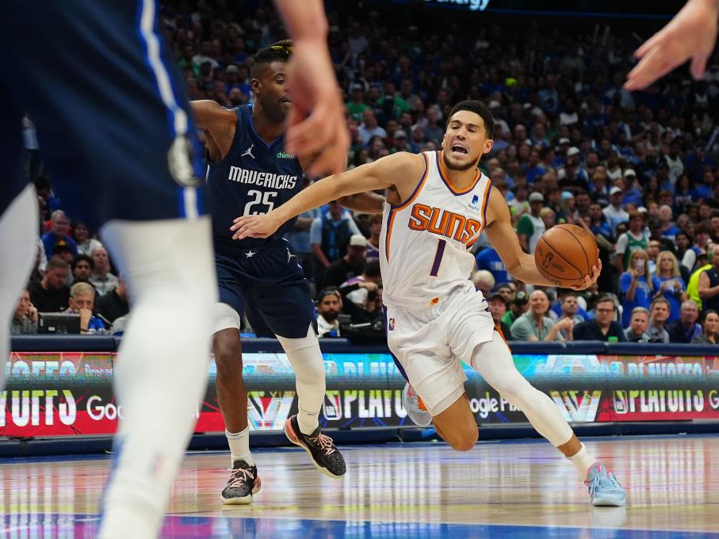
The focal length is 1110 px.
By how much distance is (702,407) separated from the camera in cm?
1359

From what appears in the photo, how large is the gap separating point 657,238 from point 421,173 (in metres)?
10.9

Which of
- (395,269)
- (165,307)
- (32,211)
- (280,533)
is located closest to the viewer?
(165,307)

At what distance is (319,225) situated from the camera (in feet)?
43.8

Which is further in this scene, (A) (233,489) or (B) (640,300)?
(B) (640,300)

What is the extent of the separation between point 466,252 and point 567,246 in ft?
2.01

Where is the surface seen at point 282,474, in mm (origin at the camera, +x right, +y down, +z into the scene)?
(-523, 1393, 7558)

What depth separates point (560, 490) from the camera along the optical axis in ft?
19.8

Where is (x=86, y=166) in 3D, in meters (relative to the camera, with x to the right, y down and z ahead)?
(-0.47, -0.18, 1.93)

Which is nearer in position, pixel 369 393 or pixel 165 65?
pixel 165 65

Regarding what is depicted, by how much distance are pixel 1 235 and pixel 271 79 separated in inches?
145

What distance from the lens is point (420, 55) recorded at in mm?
22524

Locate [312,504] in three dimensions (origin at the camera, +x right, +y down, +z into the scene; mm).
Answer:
(-222, 1114, 5267)

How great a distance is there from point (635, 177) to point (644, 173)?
5.62 ft

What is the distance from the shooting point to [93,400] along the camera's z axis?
977cm

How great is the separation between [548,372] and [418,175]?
631 centimetres

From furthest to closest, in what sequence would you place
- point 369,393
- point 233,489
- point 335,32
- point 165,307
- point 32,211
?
point 335,32
point 369,393
point 233,489
point 32,211
point 165,307

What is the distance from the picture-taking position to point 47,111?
194cm

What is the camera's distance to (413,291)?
6463 millimetres

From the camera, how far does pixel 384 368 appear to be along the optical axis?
11460 millimetres

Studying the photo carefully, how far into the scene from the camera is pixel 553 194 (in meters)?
16.9

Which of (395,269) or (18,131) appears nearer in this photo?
(18,131)

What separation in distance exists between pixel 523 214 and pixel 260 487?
9679 mm
